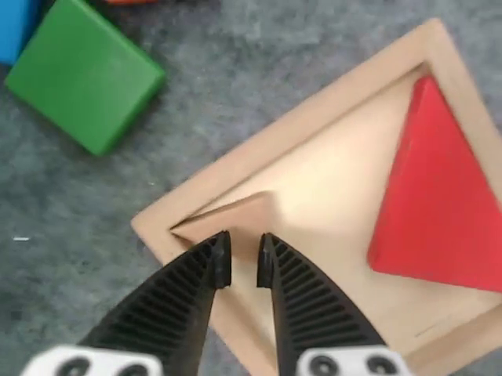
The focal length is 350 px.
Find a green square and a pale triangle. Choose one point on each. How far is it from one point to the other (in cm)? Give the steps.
Green square: pixel (82, 74), depth: about 11.4 cm
Pale triangle: pixel (236, 215), depth: about 13.4 cm
Gap across the image: about 6.7 cm
Depth gap = 13.4 - 11.4 = 2.0 cm
Total distance = sqrt(gap across the image^2 + depth gap^2) = sqrt(6.7^2 + 2.0^2) = 7.0 cm
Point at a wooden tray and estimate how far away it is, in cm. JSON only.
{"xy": [314, 119], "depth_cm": 12.3}
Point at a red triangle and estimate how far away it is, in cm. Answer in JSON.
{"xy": [439, 197], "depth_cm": 12.9}
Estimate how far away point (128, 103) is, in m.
0.12
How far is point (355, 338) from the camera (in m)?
0.08
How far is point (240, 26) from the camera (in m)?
0.12
